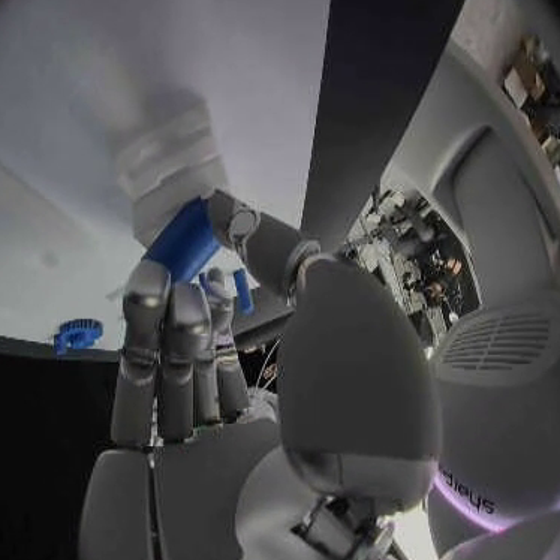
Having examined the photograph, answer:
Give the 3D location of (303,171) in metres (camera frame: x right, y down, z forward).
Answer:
(0.019, -0.069, 0.153)

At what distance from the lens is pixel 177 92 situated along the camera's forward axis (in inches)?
2.76

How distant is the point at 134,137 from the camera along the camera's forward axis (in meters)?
0.074

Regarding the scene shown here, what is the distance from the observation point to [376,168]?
190 mm

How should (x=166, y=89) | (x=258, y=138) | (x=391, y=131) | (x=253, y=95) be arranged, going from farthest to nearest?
(x=391, y=131) > (x=258, y=138) > (x=253, y=95) > (x=166, y=89)

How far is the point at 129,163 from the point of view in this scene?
78 mm

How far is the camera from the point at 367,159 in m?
0.173

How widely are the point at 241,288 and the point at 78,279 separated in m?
0.171

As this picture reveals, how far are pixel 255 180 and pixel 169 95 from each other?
0.257 ft

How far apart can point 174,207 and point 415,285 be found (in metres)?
2.656

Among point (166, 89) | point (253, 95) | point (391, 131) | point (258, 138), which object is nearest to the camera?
point (166, 89)

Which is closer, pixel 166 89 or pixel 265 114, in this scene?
pixel 166 89

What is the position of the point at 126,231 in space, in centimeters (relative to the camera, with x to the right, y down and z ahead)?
(-11.0, -3.1, 11.8)

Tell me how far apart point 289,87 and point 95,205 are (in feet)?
0.417

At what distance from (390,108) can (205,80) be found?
135 millimetres

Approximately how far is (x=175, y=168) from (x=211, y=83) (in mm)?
41

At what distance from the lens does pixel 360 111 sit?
12.3 centimetres

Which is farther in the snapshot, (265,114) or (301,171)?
(301,171)

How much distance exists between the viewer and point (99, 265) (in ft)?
0.414

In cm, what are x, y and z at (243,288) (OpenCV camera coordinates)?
(-4.2, 0.7, 22.6)

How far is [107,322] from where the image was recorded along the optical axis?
0.208 m

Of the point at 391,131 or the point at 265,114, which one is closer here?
the point at 265,114

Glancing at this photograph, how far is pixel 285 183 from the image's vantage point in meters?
0.157
